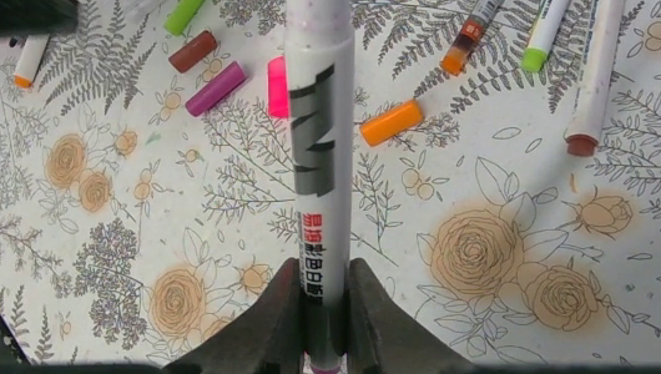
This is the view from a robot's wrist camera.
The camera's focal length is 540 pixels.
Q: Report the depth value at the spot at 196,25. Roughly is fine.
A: approx. 35 centimeters
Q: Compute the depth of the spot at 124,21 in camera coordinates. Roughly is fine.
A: approx. 39 centimeters
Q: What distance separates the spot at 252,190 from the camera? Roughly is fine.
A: approx. 31 centimeters
